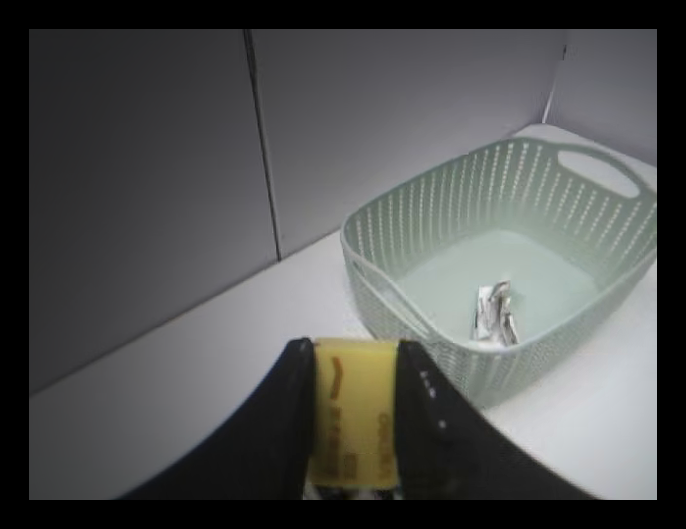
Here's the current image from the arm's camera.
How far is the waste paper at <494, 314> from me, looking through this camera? 351 mm
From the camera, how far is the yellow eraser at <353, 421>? 108 mm
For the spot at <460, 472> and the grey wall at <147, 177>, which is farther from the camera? the grey wall at <147, 177>
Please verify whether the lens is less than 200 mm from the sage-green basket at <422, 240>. nope
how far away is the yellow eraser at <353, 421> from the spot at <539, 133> 546 mm
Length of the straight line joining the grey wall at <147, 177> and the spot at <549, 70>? 467 mm
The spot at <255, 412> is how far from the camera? 84 mm
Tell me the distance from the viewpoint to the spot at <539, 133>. 572 mm
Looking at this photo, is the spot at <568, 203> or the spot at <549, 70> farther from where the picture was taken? the spot at <549, 70>
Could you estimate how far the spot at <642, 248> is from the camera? 341 mm
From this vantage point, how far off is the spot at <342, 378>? 108 mm
